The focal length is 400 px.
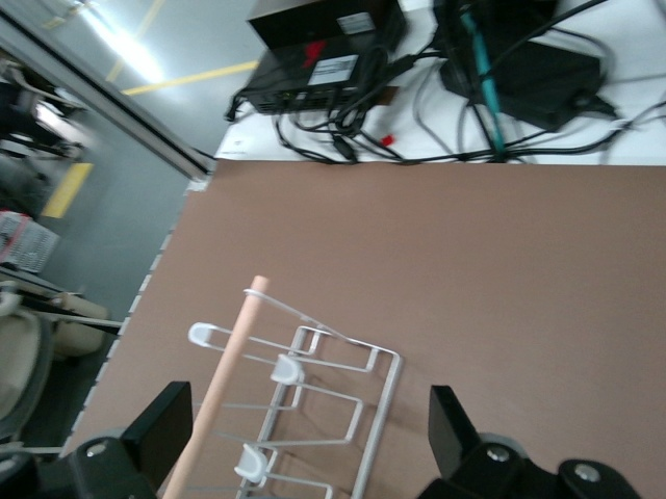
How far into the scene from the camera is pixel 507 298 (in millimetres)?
396

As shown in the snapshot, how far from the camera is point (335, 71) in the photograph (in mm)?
618

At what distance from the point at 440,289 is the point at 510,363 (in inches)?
3.99

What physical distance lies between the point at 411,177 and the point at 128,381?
513 millimetres

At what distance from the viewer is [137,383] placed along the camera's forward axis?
23.54 inches

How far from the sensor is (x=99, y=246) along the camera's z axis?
2441 mm

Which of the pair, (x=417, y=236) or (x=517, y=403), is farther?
(x=417, y=236)

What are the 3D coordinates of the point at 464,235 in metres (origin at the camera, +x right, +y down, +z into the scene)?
(0.142, -0.021, 0.446)

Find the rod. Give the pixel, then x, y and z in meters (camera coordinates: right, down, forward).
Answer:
[224,379], at (-0.084, 0.095, 0.303)

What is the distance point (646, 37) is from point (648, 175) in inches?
7.28

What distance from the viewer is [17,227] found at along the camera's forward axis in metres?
2.74

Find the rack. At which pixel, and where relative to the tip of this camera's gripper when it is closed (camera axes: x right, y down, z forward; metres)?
(380, 395), offset (0.056, 0.084, 0.252)

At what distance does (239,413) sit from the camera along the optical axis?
487 millimetres

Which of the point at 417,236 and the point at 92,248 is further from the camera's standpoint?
the point at 92,248

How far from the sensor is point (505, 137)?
1.574 feet

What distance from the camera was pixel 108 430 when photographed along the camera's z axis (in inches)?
22.98

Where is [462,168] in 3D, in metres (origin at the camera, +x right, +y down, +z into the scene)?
(0.152, -0.103, 0.485)

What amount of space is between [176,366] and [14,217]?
9.802 feet
